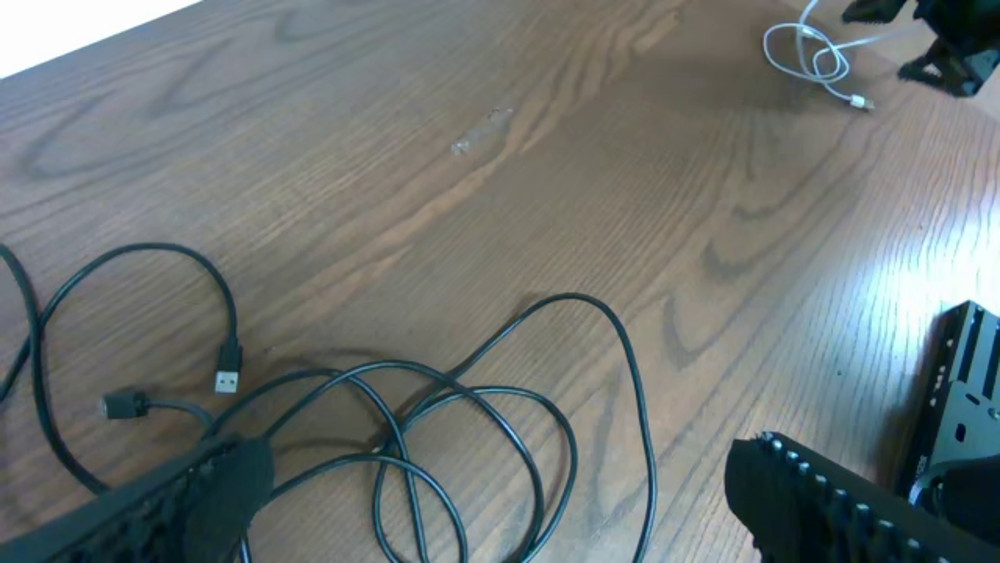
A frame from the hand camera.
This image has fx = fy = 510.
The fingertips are 23.9 cm off the table.
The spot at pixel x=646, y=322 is 0.0 cm above the table.
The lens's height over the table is 33.8 cm.
